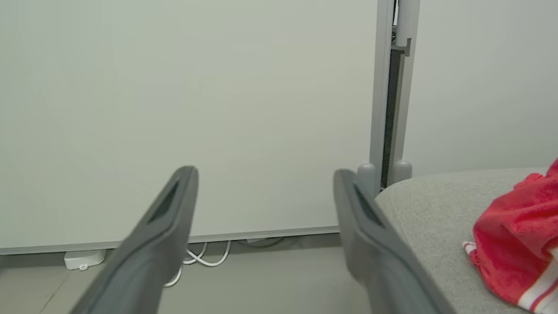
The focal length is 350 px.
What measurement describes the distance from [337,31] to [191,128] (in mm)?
351

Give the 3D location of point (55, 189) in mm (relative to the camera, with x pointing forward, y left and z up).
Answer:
(774, 518, -75)

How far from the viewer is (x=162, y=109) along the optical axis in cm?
71.0

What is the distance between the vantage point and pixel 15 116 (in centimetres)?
69.9

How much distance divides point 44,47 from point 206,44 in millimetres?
313

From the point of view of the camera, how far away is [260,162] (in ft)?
2.530

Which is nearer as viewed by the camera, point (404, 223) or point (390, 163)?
point (404, 223)

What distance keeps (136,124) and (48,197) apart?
0.295m

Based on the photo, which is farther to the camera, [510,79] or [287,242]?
[287,242]

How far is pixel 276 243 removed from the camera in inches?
36.79

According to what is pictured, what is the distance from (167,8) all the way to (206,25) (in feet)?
0.247

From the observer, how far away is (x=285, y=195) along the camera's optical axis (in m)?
0.809

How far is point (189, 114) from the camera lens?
71.7 centimetres

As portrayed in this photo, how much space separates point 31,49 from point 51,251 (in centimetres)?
50.3

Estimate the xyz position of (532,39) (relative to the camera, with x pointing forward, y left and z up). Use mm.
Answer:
(681, -501, 233)

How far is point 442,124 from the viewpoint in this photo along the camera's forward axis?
29.72 inches

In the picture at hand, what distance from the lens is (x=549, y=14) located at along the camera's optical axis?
0.662m

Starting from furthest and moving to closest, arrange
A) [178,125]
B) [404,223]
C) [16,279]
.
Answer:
[16,279], [178,125], [404,223]

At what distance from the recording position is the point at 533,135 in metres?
0.774

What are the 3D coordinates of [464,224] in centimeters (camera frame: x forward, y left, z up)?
(37.8, -20.2, -7.3)

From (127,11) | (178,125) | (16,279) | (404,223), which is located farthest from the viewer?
(16,279)

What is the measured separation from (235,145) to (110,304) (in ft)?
2.268

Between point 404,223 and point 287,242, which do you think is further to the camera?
point 287,242
